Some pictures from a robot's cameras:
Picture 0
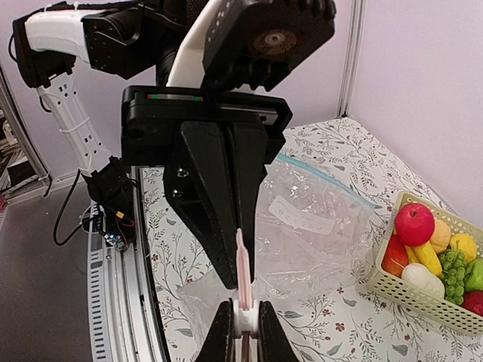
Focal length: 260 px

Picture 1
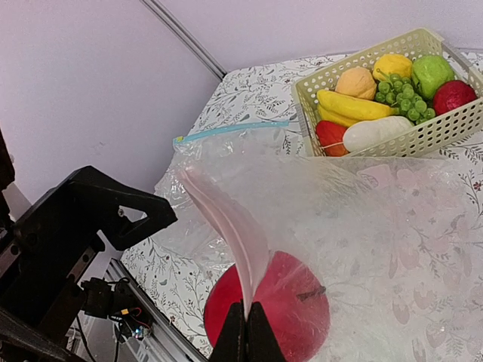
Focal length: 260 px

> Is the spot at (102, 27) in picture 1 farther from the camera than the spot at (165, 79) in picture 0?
Yes.
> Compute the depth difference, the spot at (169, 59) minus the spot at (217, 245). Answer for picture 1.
Approximately 0.265 meters.
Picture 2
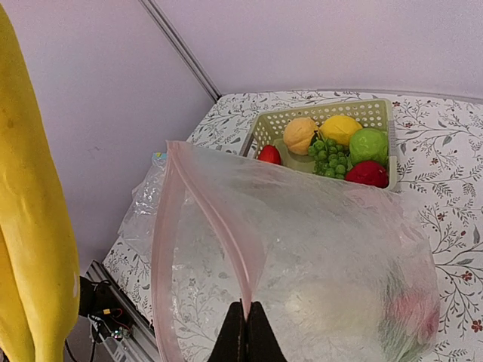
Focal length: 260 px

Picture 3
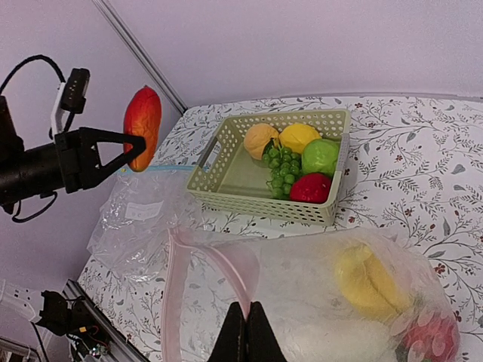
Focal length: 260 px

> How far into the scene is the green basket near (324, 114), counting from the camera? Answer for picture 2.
Approximately 0.502 meters.
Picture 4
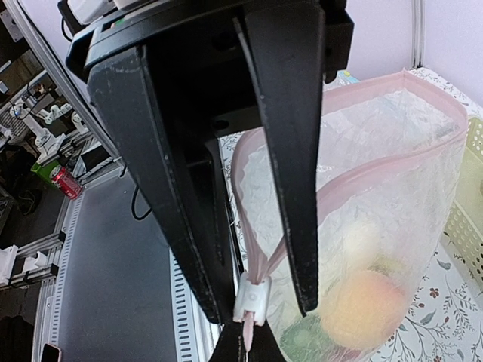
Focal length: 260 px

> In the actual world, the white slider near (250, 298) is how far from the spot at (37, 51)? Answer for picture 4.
Approximately 0.728 meters.
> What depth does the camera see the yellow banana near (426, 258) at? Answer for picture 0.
Approximately 0.363 meters.
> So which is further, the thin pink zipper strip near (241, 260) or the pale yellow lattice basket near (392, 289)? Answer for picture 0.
The pale yellow lattice basket.
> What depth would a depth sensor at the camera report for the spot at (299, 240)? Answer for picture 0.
Approximately 0.481 meters.
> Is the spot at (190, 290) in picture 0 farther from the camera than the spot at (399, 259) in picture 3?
Yes.
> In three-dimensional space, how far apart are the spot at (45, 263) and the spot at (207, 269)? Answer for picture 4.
Approximately 0.819 meters.
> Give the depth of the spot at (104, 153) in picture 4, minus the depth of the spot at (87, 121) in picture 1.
0.199 meters.
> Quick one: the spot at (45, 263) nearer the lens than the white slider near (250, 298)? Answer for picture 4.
No.
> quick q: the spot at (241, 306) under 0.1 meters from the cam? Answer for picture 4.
Yes.
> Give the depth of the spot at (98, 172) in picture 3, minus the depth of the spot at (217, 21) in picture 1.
-0.397 meters.
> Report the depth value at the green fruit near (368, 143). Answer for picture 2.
Approximately 0.396 meters.
